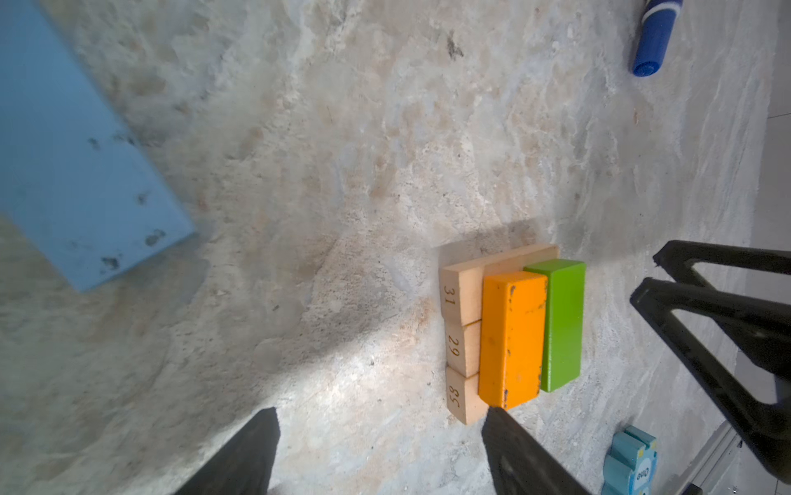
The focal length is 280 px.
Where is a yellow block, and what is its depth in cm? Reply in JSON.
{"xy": [515, 293], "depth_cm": 12.2}
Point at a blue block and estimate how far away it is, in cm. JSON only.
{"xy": [86, 196], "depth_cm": 6.7}
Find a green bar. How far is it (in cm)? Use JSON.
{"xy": [564, 272], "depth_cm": 13.6}
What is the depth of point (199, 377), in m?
0.095
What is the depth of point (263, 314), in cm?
10.3
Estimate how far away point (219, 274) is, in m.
0.095
